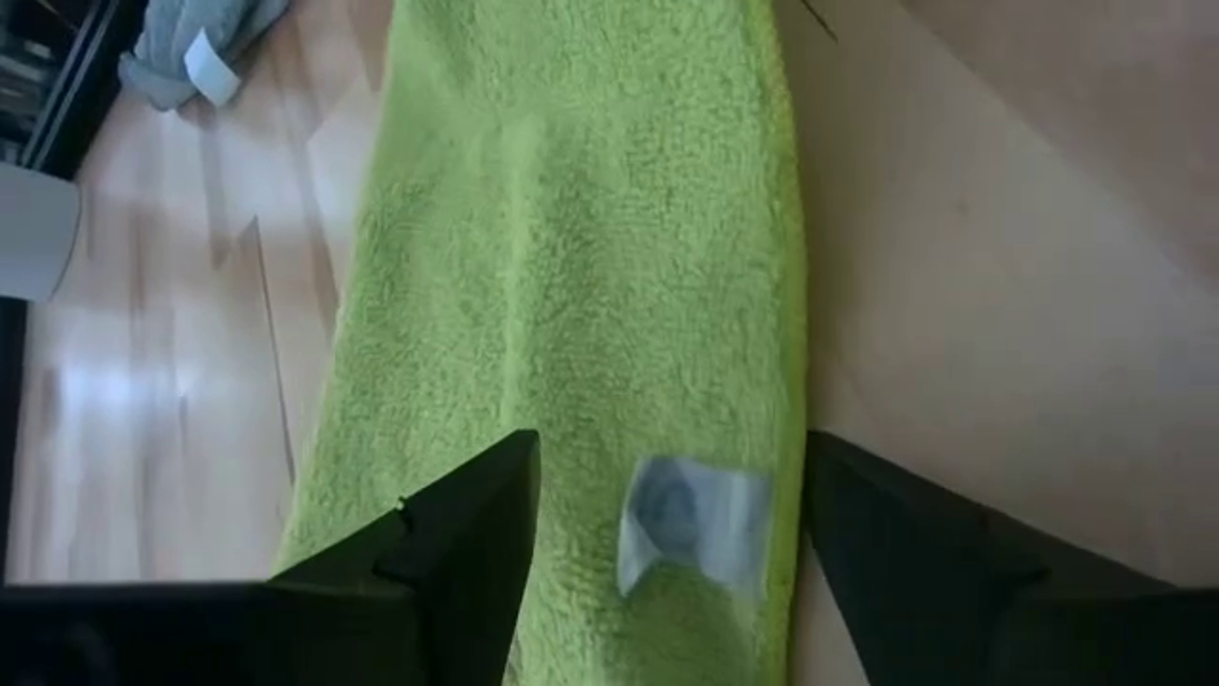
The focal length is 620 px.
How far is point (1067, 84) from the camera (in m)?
0.100
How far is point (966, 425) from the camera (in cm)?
10.1
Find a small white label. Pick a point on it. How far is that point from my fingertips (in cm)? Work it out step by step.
Where the fingertips would meet: pixel (672, 456), depth ≈ 11.0 cm
Small white label: pixel (690, 523), depth ≈ 11.6 cm
Forward = object depth - fingertip depth = 11.6 - 11.0 = 0.6 cm
Right of the fingertips ≈ 0.4 cm
Down from the fingertips ≈ 1.4 cm
Distance = sqrt(forward^2 + right^2 + down^2) = sqrt(0.6^2 + 0.4^2 + 1.4^2) = 1.6 cm
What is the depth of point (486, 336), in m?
0.158
